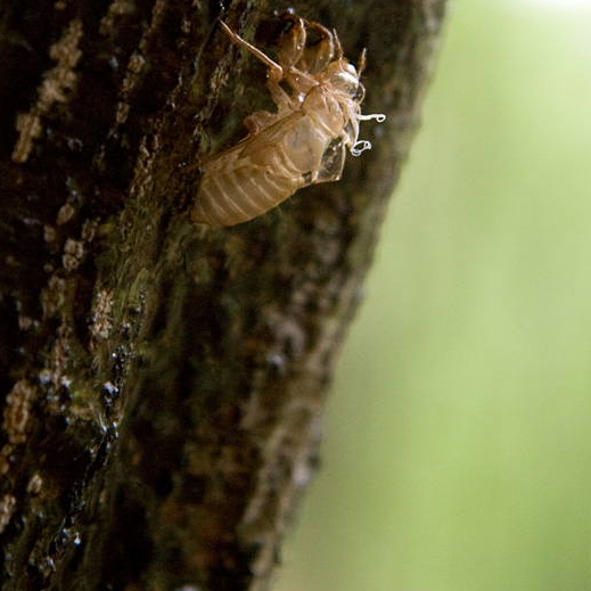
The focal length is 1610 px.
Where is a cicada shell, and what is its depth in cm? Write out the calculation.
Location: (288, 130)
Edges: (223, 226), (341, 48)
Span in the image = √((341 − 223)² + (226 − 48)²) = 214 px
Real span ≈ 2.9 cm
Distance from the camera = focal length × real span / span in the image = 1610 × 2.9 / 214 = 21.8 cm
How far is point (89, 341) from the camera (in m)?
0.176
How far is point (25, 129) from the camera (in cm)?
16.6
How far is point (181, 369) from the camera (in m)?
0.211
